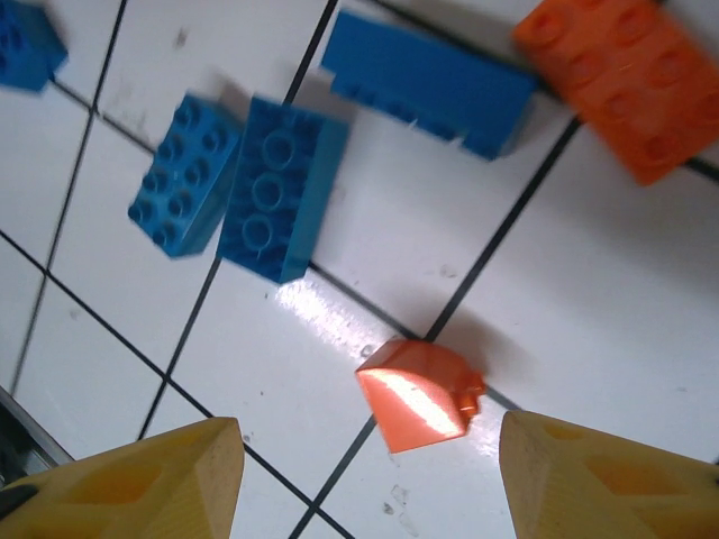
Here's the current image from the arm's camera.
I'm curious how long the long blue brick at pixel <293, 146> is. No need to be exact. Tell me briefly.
My estimate is 6 centimetres.
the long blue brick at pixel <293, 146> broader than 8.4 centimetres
No
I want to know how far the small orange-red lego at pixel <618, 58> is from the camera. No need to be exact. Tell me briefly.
I'd say 13 centimetres.
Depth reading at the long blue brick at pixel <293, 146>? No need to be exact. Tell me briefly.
Somewhere near 16 centimetres.
